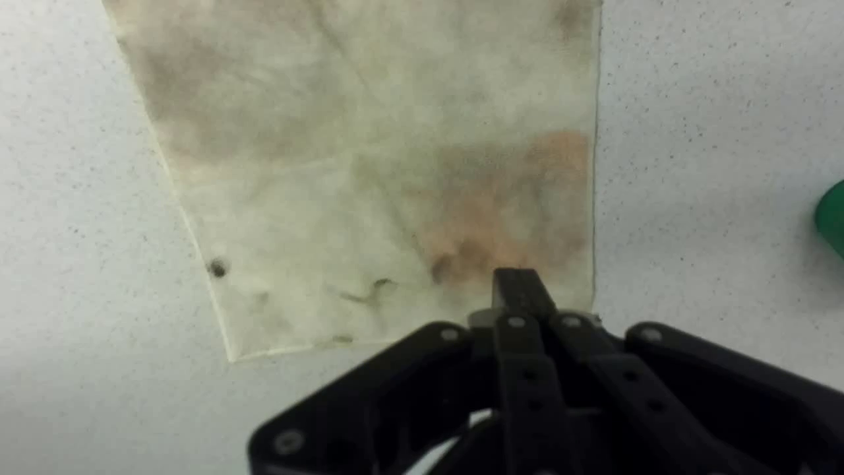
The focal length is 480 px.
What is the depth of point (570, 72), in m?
0.30
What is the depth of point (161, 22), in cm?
29.4
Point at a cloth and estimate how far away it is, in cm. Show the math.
Pixel: (373, 124)
Edge pixels: (172, 180), (591, 180)
Span in the image = 591 - 172 = 419 px
Real span ≈ 29.0 cm
Depth = focal length · real span / span in the image = 480 · 29.0 / 419 = 33.2 cm
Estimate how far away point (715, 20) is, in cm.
28.8
